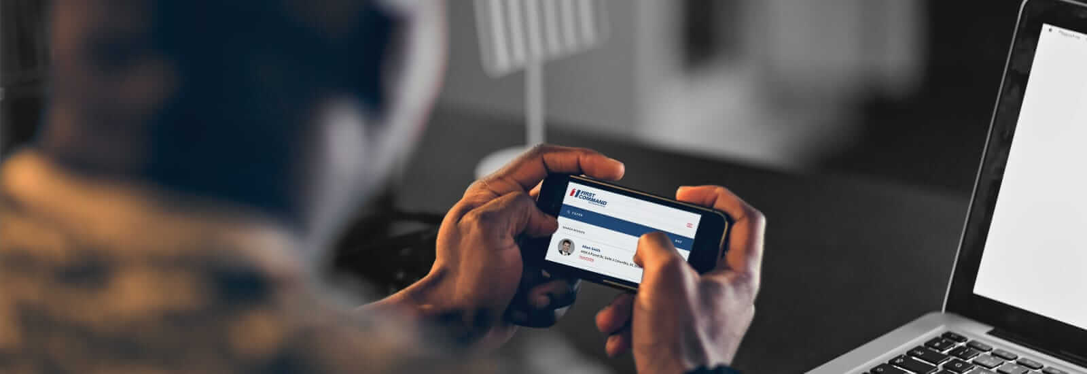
| distance from camera to the smartphone near (x=619, y=230) | 38.7in. |
| depth at the point at (x=141, y=131) | 23.7in. |
| depth at the point at (x=1078, y=306) | 42.5in. |
| closest to lens, the point at (x=609, y=203) or the point at (x=47, y=172) | The point at (x=47, y=172). |
